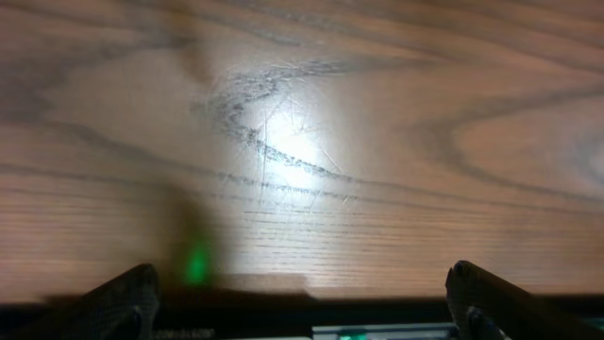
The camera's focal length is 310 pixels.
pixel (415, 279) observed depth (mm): 249
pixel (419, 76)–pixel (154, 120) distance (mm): 128
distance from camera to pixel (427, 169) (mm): 179
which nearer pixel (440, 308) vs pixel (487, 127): pixel (487, 127)
